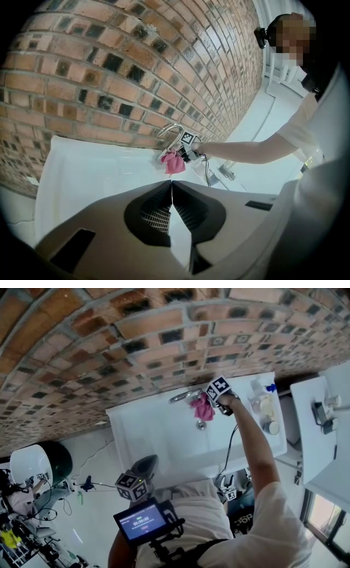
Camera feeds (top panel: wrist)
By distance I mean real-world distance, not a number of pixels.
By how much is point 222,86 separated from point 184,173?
25.54 inches

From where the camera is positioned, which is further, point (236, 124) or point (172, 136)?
point (236, 124)

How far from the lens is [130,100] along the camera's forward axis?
0.25m

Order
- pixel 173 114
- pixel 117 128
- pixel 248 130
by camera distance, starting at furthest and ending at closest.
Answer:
pixel 248 130 → pixel 173 114 → pixel 117 128

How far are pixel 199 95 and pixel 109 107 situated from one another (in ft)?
1.35

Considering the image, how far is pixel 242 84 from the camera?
21.56 inches

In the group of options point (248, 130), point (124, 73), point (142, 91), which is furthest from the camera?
point (248, 130)

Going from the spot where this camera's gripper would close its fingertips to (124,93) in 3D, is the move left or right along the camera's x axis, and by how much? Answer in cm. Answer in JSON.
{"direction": "left", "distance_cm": 16.4}

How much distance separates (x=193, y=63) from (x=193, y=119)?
30.0 cm

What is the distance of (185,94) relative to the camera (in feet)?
1.14

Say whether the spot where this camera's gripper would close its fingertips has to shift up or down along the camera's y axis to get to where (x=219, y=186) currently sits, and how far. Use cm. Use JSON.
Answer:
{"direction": "down", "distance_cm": 40.7}

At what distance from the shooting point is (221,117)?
0.70 meters

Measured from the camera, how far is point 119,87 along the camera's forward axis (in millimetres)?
203

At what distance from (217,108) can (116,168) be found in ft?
2.37

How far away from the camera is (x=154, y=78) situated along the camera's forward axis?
0.789ft

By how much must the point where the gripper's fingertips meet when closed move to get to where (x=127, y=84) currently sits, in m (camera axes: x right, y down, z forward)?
(-0.152, -0.225, 0.100)

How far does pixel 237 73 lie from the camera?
0.43m

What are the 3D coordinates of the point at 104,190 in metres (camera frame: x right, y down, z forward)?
(-0.234, 0.177, 0.205)

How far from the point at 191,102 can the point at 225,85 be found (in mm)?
313

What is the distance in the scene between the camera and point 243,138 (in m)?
1.19

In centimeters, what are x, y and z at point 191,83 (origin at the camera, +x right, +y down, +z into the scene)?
(8.2, -25.1, 32.3)

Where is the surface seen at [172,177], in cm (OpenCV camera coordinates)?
(-0.4, 23.0, 46.3)

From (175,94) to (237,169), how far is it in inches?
62.13

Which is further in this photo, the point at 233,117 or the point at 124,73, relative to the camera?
the point at 233,117

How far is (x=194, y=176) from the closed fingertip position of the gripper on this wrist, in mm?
564

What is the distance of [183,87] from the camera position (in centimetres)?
32.2
